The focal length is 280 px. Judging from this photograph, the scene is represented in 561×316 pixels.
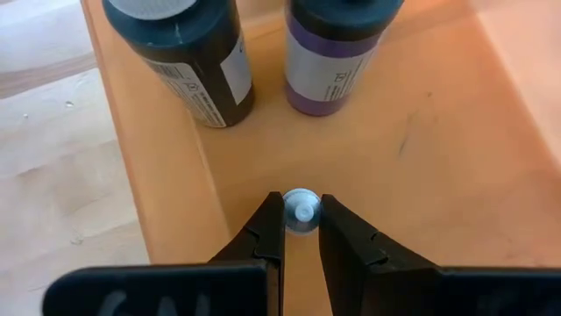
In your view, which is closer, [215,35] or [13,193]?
[215,35]

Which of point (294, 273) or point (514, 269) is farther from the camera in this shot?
point (294, 273)

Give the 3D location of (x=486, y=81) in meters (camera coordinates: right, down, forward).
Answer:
(0.109, -0.042, 0.150)

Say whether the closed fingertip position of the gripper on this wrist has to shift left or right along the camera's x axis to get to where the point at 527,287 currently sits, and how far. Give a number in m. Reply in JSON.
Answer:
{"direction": "right", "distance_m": 0.021}

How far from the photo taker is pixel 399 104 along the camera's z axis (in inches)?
5.86

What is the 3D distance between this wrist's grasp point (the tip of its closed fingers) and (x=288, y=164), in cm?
4.0

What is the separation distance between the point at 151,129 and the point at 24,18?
4.10 inches

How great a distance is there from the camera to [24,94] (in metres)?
0.15

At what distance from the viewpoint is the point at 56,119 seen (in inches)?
5.92

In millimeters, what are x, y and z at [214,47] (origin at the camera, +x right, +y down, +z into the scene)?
(-20, -32, 82)

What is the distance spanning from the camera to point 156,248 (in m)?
0.14

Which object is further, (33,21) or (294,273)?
(33,21)

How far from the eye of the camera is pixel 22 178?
0.14 meters

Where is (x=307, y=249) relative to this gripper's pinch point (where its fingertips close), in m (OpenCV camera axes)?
(0.002, 0.025, 0.030)

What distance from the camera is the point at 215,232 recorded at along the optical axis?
5.43 inches

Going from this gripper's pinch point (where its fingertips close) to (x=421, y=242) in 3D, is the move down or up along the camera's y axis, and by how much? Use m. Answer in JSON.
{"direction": "down", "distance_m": 0.021}

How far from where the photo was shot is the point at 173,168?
143 mm

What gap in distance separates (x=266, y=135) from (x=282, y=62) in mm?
42

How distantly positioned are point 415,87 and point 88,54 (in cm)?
18.1

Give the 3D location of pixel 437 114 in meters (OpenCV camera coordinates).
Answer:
(0.081, -0.024, 0.147)

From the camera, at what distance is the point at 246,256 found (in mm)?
61

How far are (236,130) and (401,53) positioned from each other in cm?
9.9

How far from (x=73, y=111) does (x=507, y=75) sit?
0.770 feet

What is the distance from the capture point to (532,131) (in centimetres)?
14.6

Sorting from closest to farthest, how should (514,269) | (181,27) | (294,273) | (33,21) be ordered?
1. (514,269)
2. (181,27)
3. (294,273)
4. (33,21)

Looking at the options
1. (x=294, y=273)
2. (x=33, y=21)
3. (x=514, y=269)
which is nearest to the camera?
(x=514, y=269)

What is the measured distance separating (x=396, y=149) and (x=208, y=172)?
96mm
